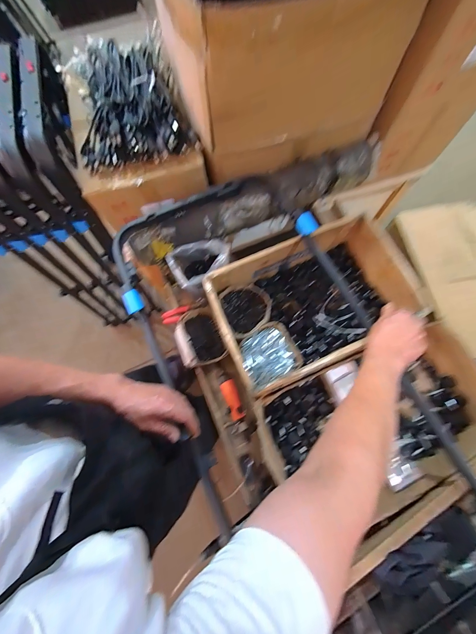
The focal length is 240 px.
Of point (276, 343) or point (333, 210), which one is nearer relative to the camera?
point (276, 343)

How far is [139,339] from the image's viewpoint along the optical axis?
1.578 metres

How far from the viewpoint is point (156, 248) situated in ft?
2.411

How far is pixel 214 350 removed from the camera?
77.0 cm

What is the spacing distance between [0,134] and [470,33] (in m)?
1.136

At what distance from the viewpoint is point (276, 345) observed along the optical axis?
71.5 cm

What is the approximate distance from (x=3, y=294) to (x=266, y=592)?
2209 mm

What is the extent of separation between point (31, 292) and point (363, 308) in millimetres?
2073

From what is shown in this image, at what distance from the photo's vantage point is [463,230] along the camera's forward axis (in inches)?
61.23

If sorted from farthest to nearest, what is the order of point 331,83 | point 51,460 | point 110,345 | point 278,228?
point 110,345 → point 278,228 → point 331,83 → point 51,460

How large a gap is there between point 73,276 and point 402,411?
1274 mm

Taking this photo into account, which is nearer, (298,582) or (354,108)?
(298,582)

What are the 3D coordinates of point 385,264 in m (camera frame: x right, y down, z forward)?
(0.432, -0.153, 0.676)

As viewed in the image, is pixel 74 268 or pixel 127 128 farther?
pixel 74 268

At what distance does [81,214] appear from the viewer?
2.435 ft

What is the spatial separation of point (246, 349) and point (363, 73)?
0.769 m

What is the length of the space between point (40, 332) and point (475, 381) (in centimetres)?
223.5

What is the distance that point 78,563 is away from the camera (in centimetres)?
20.0

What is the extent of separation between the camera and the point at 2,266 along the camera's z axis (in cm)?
171.7

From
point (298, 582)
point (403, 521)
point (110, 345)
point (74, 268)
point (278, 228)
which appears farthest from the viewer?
point (110, 345)

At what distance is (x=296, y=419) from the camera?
27.41 inches

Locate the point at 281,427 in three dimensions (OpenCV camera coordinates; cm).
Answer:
(12.4, 30.7, 67.1)

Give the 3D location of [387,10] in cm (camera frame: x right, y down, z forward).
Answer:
(31.5, -63.9, 47.5)
